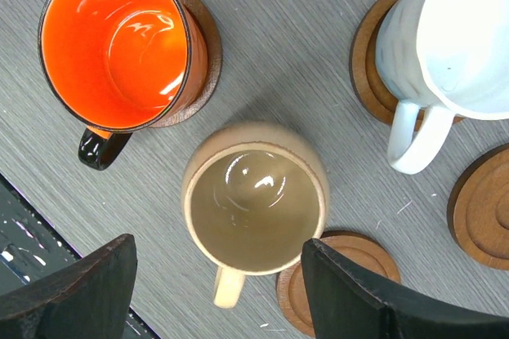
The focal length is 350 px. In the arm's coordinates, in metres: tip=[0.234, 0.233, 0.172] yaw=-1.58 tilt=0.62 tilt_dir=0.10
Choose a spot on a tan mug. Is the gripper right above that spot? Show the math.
Tan mug: at (255, 196)
Where the gripper would land: (234, 175)
Offset right in the picture: about 0.018 m
Offset up in the picture: about -0.018 m
Picture right, in the arm's axes = (cos(yaw), sin(yaw)) = (cos(-1.58), sin(-1.58)) = (-0.009, -1.000)
Picture up, in the arm's axes = (-sin(yaw), cos(yaw)) = (1.000, -0.009)
Move = offset right * picture right + offset up * picture up = 0.018 * (-0.009, -1.000) + (-0.018) * (1.000, -0.009) = (-0.018, -0.018) m
Target = tip + move = (0.234, 0.233) + (-0.018, -0.018) = (0.216, 0.215) m
Length of the move = sqrt((-0.018)^2 + (-0.018)^2) = 0.025 m
Lined up (within 0.02 m)? 0.025 >= 0.02, so no
